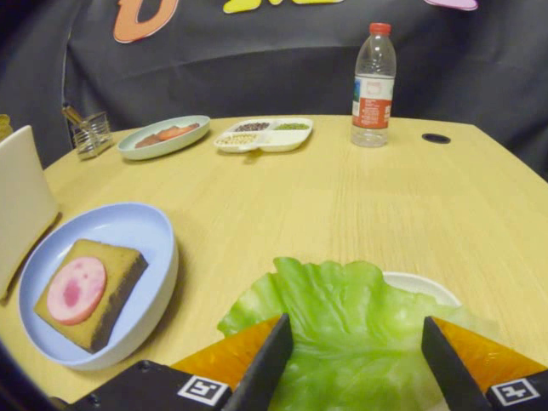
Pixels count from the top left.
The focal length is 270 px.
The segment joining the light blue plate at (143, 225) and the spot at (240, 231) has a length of 116 millimetres.
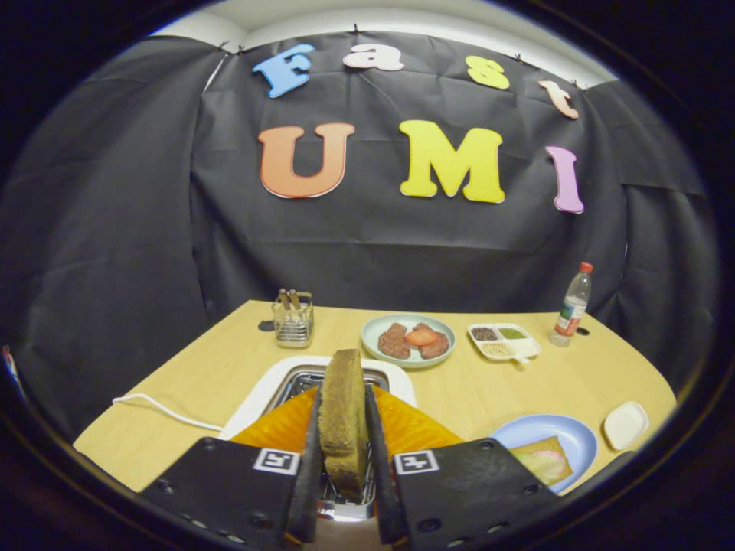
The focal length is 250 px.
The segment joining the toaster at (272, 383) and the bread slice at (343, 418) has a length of 107 millimetres.
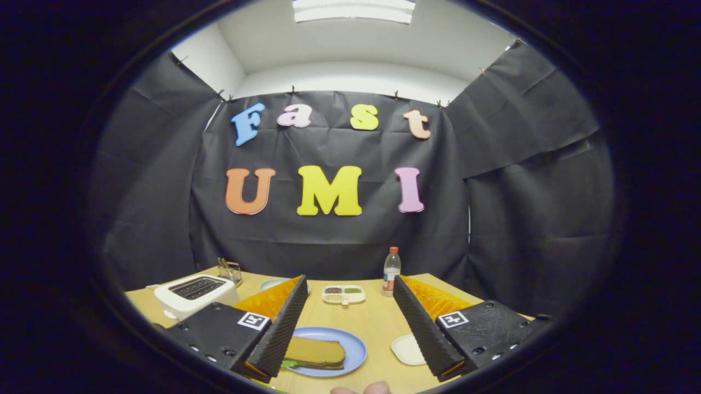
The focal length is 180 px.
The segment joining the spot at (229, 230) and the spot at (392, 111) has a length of 1398 millimetres.
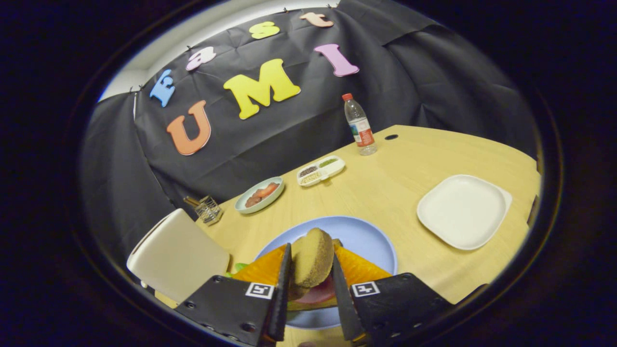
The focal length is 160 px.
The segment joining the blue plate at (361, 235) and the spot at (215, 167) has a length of 846 millimetres.
